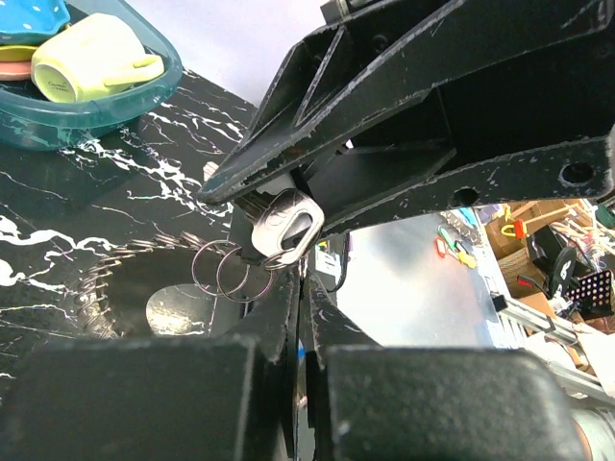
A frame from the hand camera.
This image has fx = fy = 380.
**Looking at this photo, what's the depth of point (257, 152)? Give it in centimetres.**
~12.5 centimeters

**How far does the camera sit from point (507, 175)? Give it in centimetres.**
~11.8 centimeters

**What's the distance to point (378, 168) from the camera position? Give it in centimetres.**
~12.7 centimeters

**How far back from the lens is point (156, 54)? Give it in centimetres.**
~46.6 centimeters

